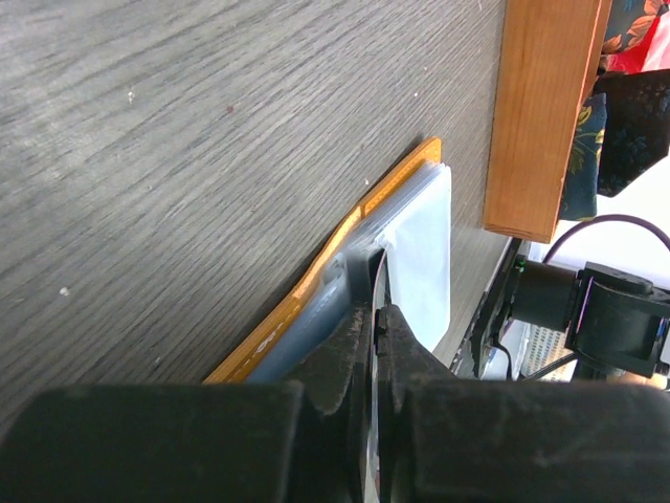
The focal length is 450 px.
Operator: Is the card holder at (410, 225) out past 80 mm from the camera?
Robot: yes
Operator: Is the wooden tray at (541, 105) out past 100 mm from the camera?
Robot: yes
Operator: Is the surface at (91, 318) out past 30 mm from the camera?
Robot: yes
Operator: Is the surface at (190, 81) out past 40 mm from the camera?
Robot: yes
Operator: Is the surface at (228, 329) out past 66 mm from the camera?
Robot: yes
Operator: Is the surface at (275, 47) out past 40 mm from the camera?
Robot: yes
